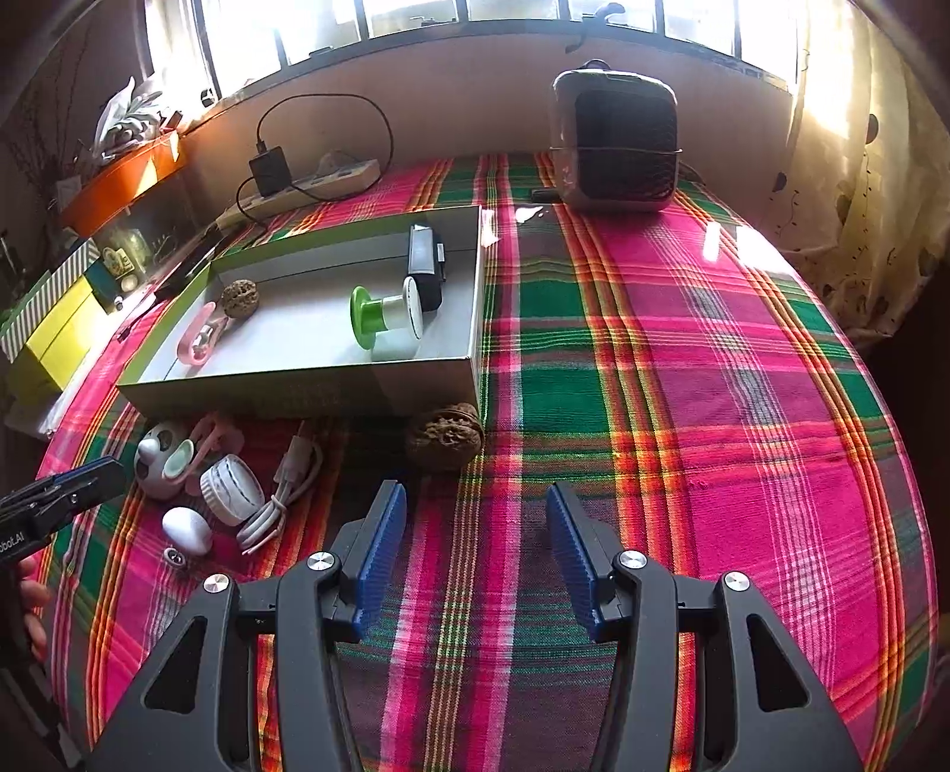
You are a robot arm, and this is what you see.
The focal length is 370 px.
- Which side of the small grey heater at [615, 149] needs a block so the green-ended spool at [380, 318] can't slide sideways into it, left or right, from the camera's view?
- left
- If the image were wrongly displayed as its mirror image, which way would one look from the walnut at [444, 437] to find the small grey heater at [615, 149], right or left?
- left
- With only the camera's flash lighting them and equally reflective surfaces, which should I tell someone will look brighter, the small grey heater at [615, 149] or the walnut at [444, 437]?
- the walnut
